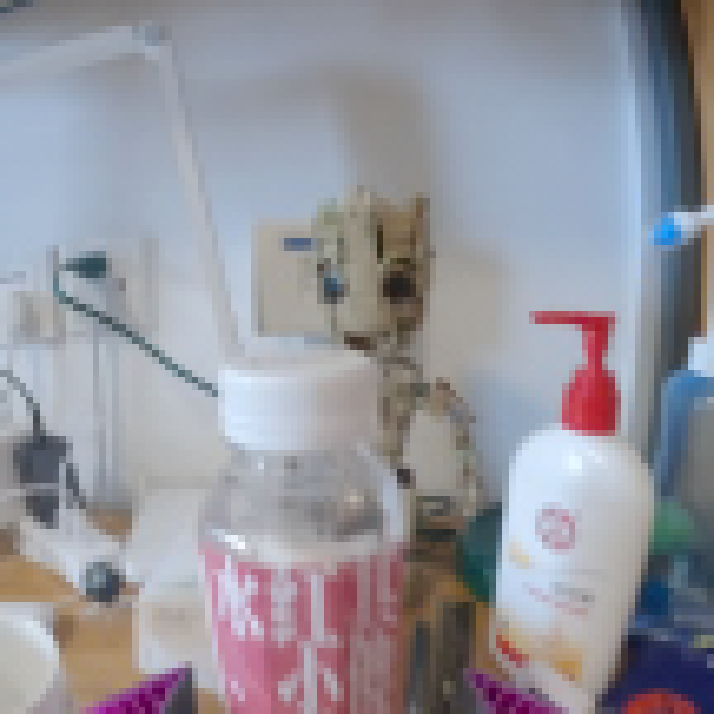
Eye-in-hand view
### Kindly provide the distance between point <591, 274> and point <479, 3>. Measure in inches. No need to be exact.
10 in

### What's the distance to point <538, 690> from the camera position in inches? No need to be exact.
9 in

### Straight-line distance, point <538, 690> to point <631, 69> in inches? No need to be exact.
19 in

